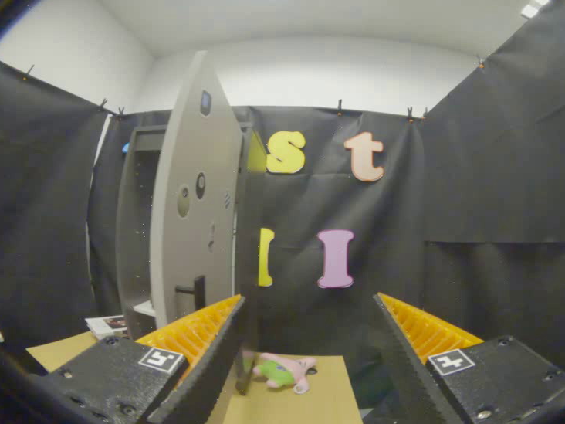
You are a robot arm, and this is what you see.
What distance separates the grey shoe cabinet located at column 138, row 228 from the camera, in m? Approximately 0.696 m.
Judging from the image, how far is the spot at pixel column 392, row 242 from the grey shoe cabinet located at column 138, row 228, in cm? Approximately 94.8 cm.
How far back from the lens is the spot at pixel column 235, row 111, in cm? Approximately 114.2 cm.
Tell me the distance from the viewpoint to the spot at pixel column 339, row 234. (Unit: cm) Approximately 100.5 cm.
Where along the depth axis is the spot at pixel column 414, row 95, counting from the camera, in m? Approximately 1.276 m.
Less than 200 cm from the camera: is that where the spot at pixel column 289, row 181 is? Yes.
